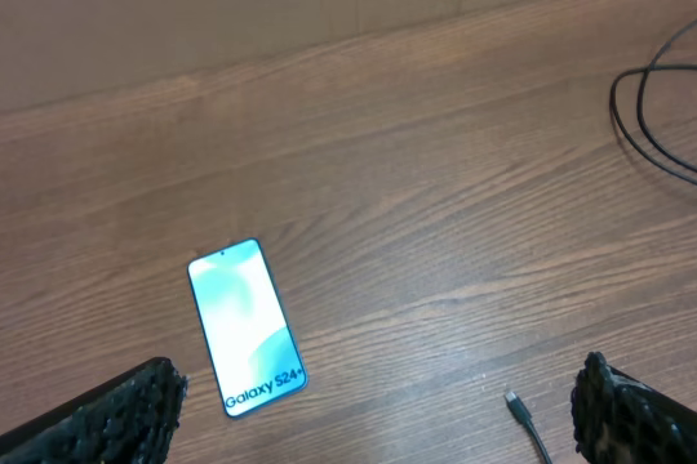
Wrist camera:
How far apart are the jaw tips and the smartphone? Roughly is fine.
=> 32 centimetres
